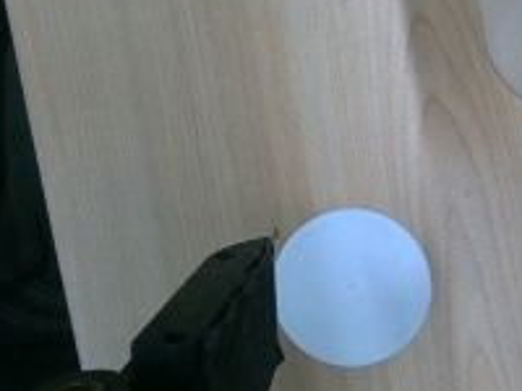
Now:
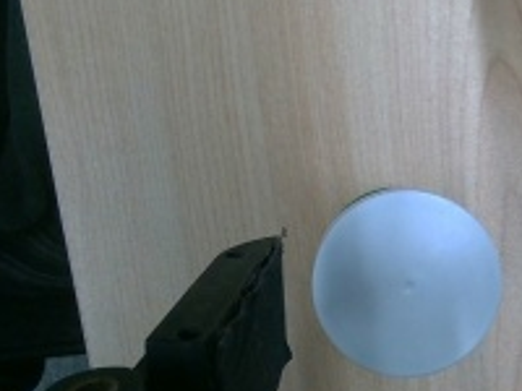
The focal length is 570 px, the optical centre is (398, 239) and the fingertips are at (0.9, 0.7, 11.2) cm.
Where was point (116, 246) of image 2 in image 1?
[106, 278]
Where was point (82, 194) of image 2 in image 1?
[75, 234]
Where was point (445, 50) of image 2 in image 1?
[385, 94]
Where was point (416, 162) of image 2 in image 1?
[367, 190]
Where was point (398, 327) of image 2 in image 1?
[349, 324]
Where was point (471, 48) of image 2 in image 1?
[408, 91]
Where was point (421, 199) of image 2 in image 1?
[366, 217]
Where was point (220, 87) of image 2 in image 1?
[193, 135]
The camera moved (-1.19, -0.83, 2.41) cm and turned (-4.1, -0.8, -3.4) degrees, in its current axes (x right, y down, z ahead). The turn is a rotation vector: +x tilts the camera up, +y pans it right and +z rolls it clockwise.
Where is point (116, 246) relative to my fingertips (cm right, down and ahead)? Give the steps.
In image 1: (106, 278)
Lens distortion: small
Without the rotation = (106, 278) rotated by (4.1, 0.8, 3.4) degrees = (116, 220)
Shift in y = 220 - 246 = -26 px
Pixels from centre = 220 - 239 = -19 px
Depth = (focal length * move down - pixels from centre * move ahead) / shift = (570 * (-0.83) - (-19) * 2.41) / (-26) = (-473.1 - (-45.79)) / (-26) = -427.31 / (-26) = 16.4 cm
Right of the camera = (x - centre x) * depth / focal length = (116 - 398) * 16.4 / 570 = -8.1 cm
Down from the camera = (y - centre y) * depth / focal length = (246 - 239) * 16.4 / 570 = 0.2 cm
From the fingertips = (right, down, depth) - fingertips = (-8.1, 0.2, 16.4) - (0.9, 0.7, 11.2) = (-9.0, -0.5, 5.2) cm
Between the fingers? no
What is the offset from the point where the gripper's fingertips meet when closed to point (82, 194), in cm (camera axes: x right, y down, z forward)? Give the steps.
In image 1: (75, 234)
Lens distortion: small
Without the rotation = (75, 234) rotated by (4.1, 0.8, 3.4) degrees = (86, 174)
Shift in y = 174 - 194 = -20 px
Pixels from centre = 174 - 239 = -65 px
Depth = (focal length * move down - pixels from centre * move ahead) / shift = (570 * (-0.83) - (-65) * 2.41) / (-20) = (-473.1 - (-156.65)) / (-20) = -316.45 / (-20) = 15.8 cm
Right of the camera = (x - centre x) * depth / focal length = (82 - 398) * 15.8 / 570 = -8.8 cm
Down from the camera = (y - centre y) * depth / focal length = (194 - 239) * 15.8 / 570 = -1.2 cm
From the fingertips = (right, down, depth) - fingertips = (-8.8, -1.2, 15.8) - (0.9, 0.7, 11.2) = (-9.7, -1.9, 4.6) cm
Between the fingers? no
